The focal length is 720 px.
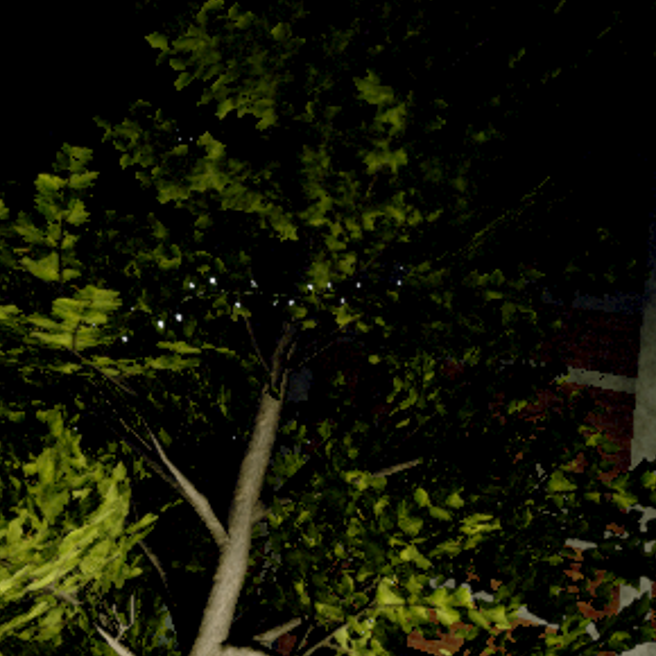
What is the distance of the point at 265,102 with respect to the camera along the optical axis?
3.67 meters

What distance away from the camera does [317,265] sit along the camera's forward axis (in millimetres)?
4465

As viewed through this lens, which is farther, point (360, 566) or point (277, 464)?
point (277, 464)

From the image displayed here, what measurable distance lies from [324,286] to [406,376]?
1000 mm

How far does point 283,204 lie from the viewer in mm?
4202

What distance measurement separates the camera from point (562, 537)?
4519 millimetres

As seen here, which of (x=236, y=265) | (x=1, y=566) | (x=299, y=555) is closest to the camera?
(x=236, y=265)

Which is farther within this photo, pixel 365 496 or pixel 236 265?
pixel 365 496

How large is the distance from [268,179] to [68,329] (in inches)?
64.2

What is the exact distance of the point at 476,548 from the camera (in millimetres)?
4923

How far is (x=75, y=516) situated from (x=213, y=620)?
1.93 m

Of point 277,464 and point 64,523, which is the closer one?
point 64,523

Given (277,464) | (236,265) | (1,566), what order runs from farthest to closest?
(277,464), (1,566), (236,265)

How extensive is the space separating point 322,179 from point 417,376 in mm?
1619

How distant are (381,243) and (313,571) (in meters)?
1.97

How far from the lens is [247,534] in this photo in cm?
558

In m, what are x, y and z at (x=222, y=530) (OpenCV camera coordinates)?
(-0.74, 1.35, 5.46)

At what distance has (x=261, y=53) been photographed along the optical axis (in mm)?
3394

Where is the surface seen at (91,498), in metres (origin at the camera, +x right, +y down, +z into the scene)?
(-1.24, 0.85, 4.03)

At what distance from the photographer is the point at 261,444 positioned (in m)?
5.44

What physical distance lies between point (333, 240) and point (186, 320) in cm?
98

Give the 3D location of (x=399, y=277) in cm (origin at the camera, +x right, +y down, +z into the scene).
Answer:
(88, -68, 911)

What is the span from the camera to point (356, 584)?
5.10 m
